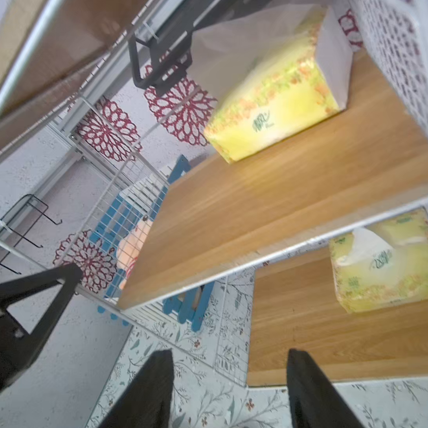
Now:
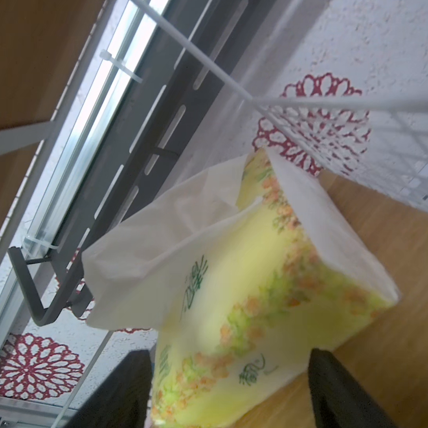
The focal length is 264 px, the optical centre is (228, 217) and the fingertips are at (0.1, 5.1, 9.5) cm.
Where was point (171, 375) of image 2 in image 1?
[223, 108]
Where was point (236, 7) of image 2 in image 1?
out of view
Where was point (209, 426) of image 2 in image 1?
[227, 153]
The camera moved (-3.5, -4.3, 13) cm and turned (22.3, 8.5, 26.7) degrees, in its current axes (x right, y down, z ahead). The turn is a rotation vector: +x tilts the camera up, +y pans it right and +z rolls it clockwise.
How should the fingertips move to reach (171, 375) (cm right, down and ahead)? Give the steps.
Same point in image 1: (223, 108)
Lens distortion: small, but non-square pixels can throw off triangulation
Depth ≈ 13.1 cm
Right of the camera ≈ -2.8 cm
Down from the camera ≈ 7.3 cm
Offset = (right, down, depth) − fingertips = (-2.8, 7.3, 13.1) − (0.1, 5.1, 9.5) = (-2.9, 2.2, 3.6) cm
Between the fingers? no
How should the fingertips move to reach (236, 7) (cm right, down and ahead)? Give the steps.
Same point in image 1: out of view, so can't triangulate
Depth ≈ 20.3 cm
Right of the camera ≈ 0.6 cm
Down from the camera ≈ -15.0 cm
Offset = (right, down, depth) − fingertips = (0.6, -15.0, 20.3) − (0.1, 5.1, 9.5) = (0.5, -20.1, 10.8) cm
Between the fingers? no
